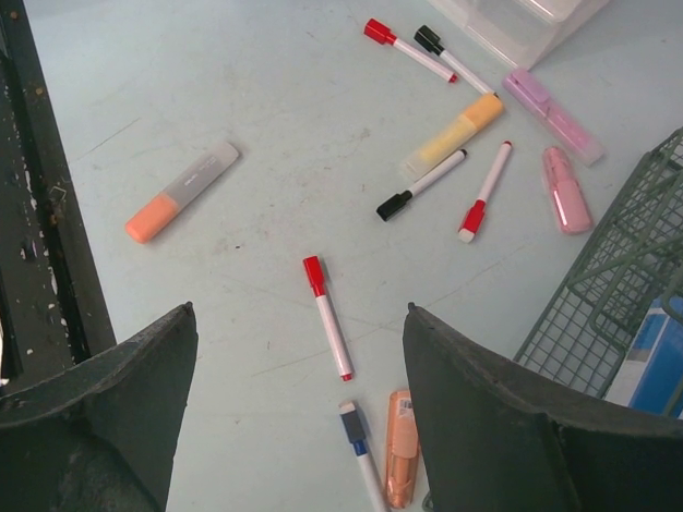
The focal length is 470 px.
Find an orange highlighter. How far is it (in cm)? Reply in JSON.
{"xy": [400, 419], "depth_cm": 36.0}
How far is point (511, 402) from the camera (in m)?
0.08
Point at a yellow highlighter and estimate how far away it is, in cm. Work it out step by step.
Position in the image: (484, 109)
Endpoints: (407, 174), (498, 99)
Size in pixels = sqrt((498 - 407)**2 + (174 - 99)**2) = 118 px
Real size ~ 11.5 cm
Depth = focal length * real size / size in pixels = 470 * 11.5 / 118 = 45.8 cm
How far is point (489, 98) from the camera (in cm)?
44.2
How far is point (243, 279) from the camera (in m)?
0.40
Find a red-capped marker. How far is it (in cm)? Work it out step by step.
Position in the image: (311, 264)
Endpoints: (309, 257), (349, 379)
Size in pixels = sqrt((349 - 309)**2 + (379 - 257)**2) = 128 px
Real size ~ 10.4 cm
Depth = focal length * real size / size in pixels = 470 * 10.4 / 128 = 38.2 cm
